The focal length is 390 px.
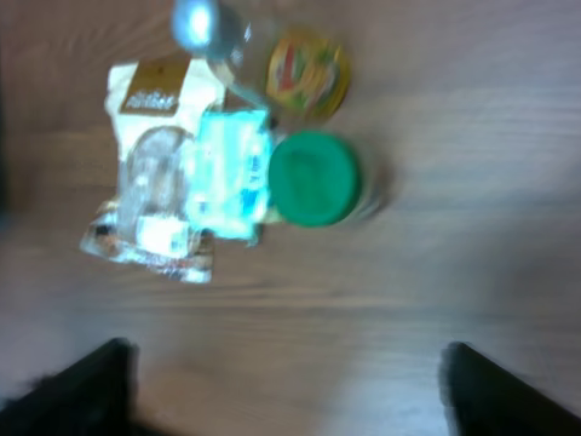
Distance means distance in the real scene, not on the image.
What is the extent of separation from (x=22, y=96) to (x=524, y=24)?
632 mm

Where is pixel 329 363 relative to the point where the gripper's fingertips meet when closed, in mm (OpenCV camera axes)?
(35, 99, 263)

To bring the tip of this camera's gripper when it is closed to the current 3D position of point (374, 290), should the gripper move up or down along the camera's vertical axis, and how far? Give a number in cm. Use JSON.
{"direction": "down", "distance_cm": 2.7}

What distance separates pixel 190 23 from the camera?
19.8cm

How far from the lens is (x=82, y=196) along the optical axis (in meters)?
0.518

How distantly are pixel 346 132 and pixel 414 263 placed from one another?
12.3 cm

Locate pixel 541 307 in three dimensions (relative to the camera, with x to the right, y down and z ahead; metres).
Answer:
(0.178, 0.063, 0.273)

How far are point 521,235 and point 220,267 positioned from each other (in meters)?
0.276

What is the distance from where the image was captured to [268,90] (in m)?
0.254

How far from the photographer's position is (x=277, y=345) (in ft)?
1.262

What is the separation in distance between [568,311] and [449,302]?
0.078 m

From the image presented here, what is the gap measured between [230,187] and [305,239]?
8.5 centimetres

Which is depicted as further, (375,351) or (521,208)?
(375,351)

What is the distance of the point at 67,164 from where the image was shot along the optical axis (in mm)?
530

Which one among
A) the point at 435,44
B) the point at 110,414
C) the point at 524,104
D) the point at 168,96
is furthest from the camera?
the point at 168,96

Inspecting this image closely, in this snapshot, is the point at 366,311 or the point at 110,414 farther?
the point at 366,311

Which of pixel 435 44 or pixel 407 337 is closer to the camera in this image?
pixel 435 44

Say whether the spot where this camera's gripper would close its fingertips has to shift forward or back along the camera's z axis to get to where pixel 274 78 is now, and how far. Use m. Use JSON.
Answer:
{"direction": "forward", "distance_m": 0.153}

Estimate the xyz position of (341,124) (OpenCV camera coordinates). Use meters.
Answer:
(0.044, -0.081, 0.336)

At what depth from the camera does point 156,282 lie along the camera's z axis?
1.514 feet

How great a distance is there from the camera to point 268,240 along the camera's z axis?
38.2 centimetres

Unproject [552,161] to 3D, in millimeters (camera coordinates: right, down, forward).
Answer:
(180, -39, 263)

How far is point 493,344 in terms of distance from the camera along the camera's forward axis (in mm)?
290

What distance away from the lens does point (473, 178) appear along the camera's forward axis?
0.947 feet

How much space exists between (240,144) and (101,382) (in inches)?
11.61

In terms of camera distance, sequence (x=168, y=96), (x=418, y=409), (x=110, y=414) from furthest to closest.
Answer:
(x=168, y=96) > (x=418, y=409) > (x=110, y=414)

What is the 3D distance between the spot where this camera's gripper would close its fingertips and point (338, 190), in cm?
16.9
